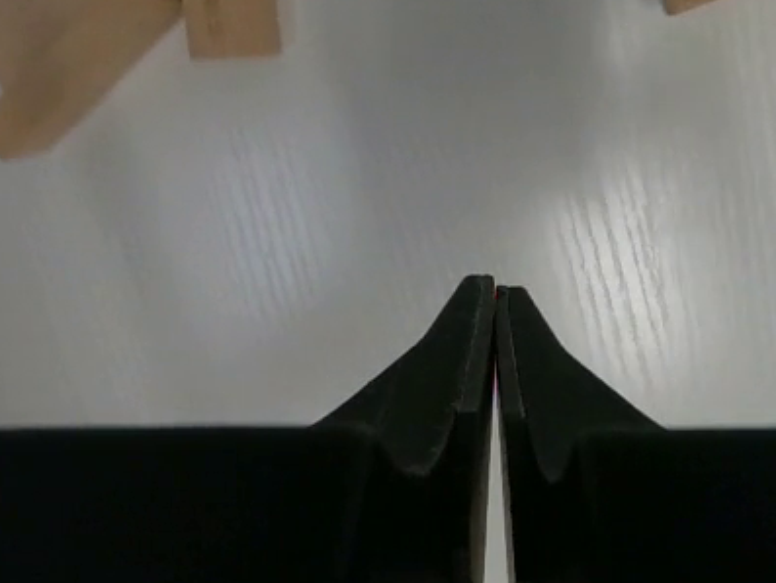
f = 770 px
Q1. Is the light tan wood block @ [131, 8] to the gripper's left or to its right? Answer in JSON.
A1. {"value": "left"}

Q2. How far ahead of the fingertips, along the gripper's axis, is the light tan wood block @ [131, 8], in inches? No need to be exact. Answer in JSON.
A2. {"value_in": 4}

